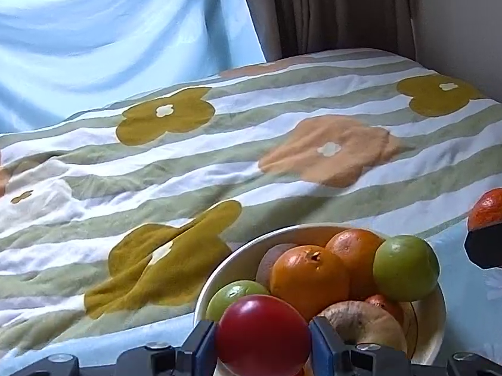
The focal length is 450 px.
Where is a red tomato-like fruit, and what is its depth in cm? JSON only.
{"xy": [263, 339], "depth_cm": 13.5}
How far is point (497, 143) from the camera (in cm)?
77.9
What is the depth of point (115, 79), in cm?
143.5
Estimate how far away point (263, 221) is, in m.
0.729
